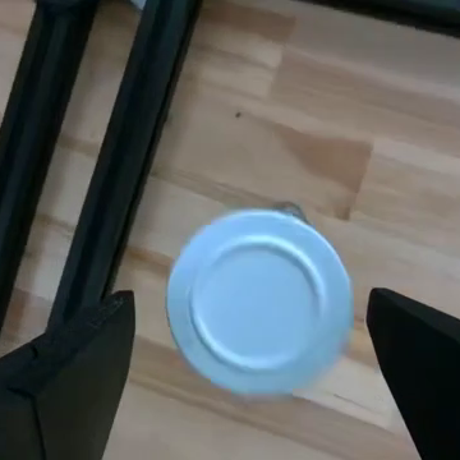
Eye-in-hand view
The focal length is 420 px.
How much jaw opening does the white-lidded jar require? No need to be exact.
4cm
